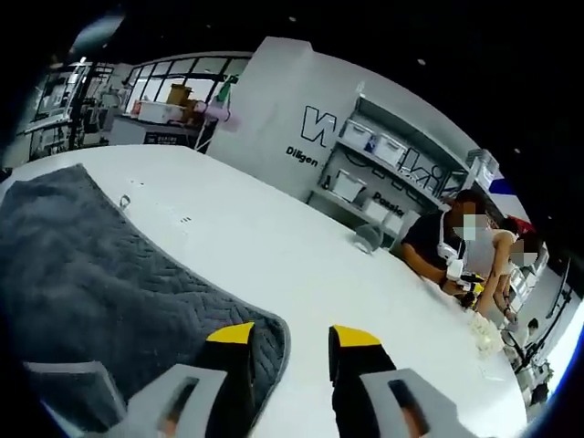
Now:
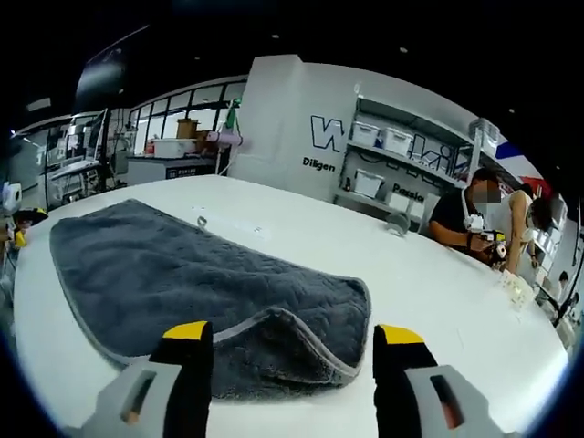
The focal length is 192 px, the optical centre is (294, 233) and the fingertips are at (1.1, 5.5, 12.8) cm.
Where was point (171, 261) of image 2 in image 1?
[67, 251]
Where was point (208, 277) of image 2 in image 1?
[87, 282]
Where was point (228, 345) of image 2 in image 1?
[94, 377]
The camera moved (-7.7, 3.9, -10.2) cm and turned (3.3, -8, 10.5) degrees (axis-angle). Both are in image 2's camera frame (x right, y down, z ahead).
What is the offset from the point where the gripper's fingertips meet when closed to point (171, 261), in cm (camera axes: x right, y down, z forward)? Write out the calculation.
Same point in image 1: (67, 251)
Lens distortion: too large to triangulate
Depth ≈ 25.4 cm
Right of the camera ≈ -19.2 cm
Down from the camera ≈ 4.3 cm
Offset = (right, down, depth) - fingertips = (-19.2, 4.3, 25.4) - (1.1, 5.5, 12.8) = (-20.3, -1.2, 12.6) cm
Would closing now pinch that exact spot? no
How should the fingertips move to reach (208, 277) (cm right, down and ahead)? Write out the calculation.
Same point in image 1: (87, 282)
Lens distortion: too large to triangulate
Depth ≈ 24.4 cm
Right of the camera ≈ -11.9 cm
Down from the camera ≈ 6.1 cm
Offset = (right, down, depth) - fingertips = (-11.9, 6.1, 24.4) - (1.1, 5.5, 12.8) = (-13.0, 0.6, 11.6) cm
Would closing now pinch that exact spot? no
